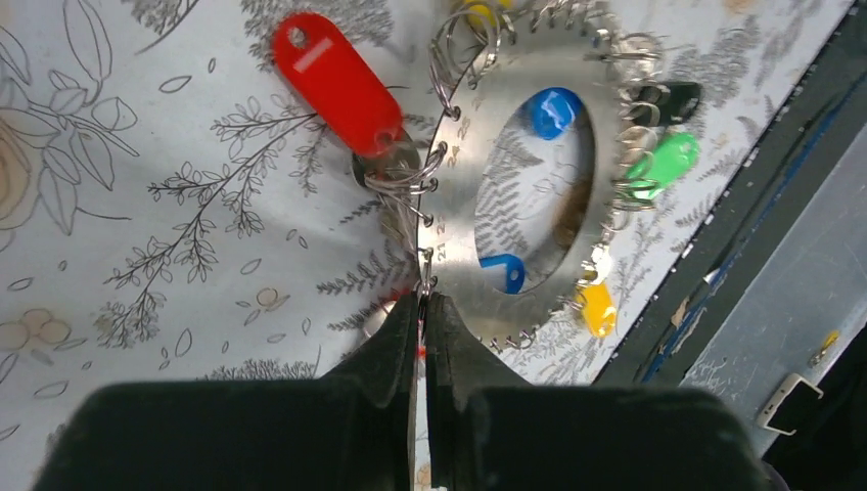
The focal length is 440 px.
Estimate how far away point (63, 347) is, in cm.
13.7
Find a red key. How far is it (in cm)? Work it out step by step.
Location: (320, 63)
Edge pixels: (312, 105), (363, 61)
Size in the image = sqrt((363 - 312)^2 + (105 - 61)^2) = 67 px
Real size: about 2.1 cm
Distance from the camera = focal length * real size / size in the image = 440 * 2.1 / 67 = 13.8 cm
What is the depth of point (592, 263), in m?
0.24
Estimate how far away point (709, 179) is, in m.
0.28
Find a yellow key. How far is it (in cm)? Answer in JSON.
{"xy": [594, 297], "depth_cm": 25.5}
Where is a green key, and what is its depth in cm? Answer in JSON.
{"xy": [676, 155], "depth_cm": 23.8}
